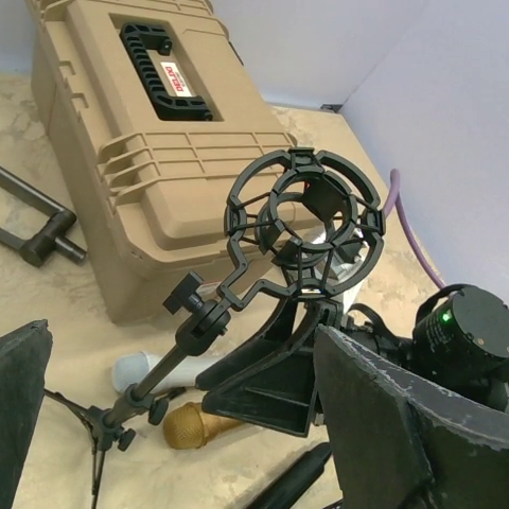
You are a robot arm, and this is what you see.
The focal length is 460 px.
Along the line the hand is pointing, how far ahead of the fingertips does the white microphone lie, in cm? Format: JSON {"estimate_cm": 15.7}
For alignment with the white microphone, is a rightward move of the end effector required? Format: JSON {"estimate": false}
